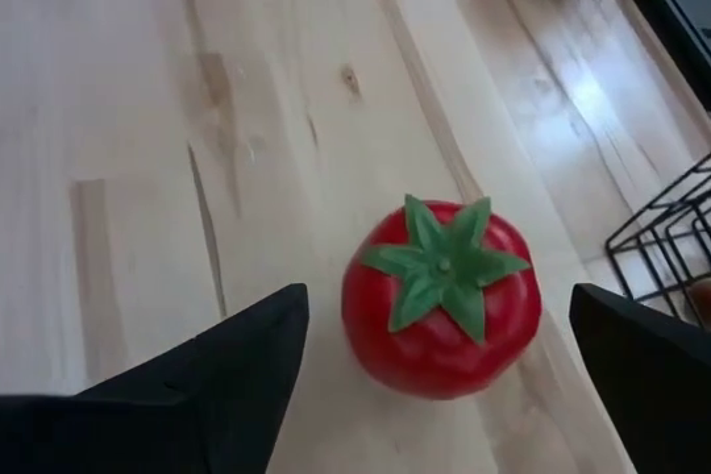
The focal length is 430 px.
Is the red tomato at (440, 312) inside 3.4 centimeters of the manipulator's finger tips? Yes
